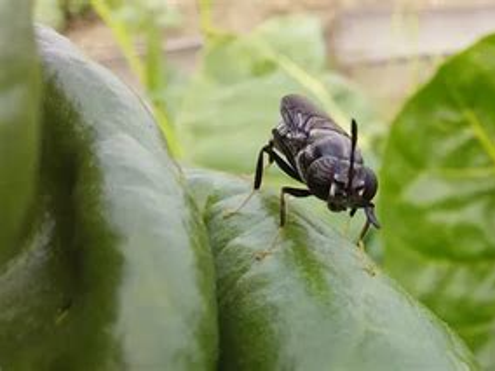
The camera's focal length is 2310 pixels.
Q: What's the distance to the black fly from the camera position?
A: 21.5 centimetres
